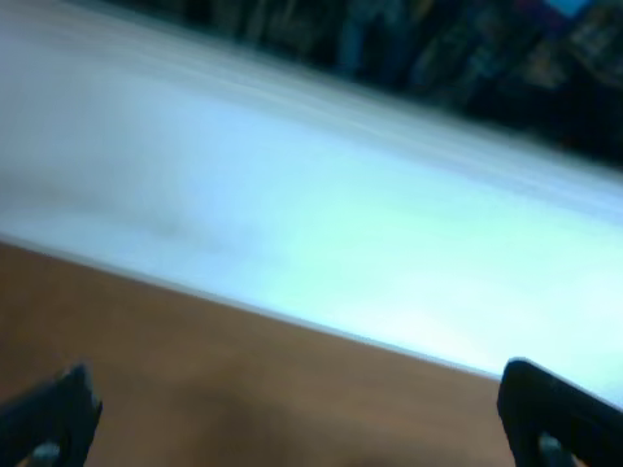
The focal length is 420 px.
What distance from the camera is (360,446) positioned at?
57.8cm

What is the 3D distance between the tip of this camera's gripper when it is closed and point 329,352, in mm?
589

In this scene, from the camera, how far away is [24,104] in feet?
1.59

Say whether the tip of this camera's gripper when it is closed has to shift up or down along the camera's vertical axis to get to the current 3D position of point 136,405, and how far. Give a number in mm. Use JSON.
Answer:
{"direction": "down", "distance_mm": 187}

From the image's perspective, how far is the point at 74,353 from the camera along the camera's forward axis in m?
0.55

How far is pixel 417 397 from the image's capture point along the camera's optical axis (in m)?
0.65

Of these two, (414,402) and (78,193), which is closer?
(78,193)

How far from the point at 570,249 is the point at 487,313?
0.16 metres

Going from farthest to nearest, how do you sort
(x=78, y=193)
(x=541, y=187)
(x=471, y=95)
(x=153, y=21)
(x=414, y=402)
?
(x=414, y=402) → (x=78, y=193) → (x=541, y=187) → (x=471, y=95) → (x=153, y=21)

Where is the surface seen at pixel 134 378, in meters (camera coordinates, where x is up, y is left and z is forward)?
(-0.193, 0.237, 0.555)

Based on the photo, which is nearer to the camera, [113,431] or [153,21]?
[153,21]

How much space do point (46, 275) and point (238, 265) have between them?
0.29 meters

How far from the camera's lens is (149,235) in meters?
0.62

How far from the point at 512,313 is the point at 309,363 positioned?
31.4cm

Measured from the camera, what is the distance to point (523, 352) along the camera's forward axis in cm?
69.9

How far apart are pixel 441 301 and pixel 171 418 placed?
41.3cm

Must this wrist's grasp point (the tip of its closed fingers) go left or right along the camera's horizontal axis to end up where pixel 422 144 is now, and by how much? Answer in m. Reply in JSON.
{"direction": "right", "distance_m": 0.123}

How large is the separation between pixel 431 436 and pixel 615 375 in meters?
0.35

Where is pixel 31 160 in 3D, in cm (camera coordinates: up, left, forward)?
(9.7, 36.8, 54.3)

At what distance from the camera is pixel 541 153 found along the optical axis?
0.46m

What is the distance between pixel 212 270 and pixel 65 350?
0.23 m

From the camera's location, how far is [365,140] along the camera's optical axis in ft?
1.53

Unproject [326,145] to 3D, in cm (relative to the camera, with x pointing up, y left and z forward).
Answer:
(9.9, -1.7, 47.7)

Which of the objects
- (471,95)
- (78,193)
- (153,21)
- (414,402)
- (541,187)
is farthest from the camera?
(414,402)

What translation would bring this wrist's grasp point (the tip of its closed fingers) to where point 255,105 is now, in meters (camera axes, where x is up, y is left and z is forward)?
(0.172, 0.058, 0.358)

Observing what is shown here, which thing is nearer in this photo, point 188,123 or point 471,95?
point 471,95

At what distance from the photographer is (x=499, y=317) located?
0.65m
